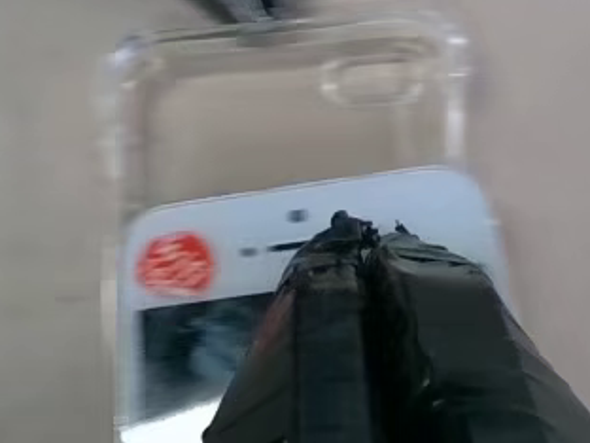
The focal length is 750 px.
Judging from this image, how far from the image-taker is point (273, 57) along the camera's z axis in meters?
0.117

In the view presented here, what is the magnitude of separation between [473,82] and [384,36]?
1.5 centimetres

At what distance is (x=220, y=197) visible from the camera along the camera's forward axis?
107 millimetres

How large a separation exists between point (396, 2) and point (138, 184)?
49 millimetres

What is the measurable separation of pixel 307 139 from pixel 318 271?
3.4 centimetres

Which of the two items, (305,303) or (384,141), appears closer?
(305,303)

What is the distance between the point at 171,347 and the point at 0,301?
0.096ft

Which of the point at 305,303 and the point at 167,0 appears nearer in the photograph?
the point at 305,303

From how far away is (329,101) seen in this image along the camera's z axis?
0.115 m

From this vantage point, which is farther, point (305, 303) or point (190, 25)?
point (190, 25)

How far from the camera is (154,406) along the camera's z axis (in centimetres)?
10.2

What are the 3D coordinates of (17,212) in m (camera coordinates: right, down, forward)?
(-0.043, -0.001, 0.116)

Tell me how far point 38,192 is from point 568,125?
0.082m

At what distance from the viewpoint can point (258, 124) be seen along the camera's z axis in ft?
0.378

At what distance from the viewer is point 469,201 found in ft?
0.346

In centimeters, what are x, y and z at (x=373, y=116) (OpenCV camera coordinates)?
(1.2, -1.6, 11.4)

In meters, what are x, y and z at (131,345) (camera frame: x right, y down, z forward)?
(-0.023, 0.017, 0.104)

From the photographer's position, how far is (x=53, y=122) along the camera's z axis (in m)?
0.118

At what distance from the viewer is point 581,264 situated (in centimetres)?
10.6

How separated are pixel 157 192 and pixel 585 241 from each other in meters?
0.063

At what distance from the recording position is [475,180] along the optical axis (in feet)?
0.362
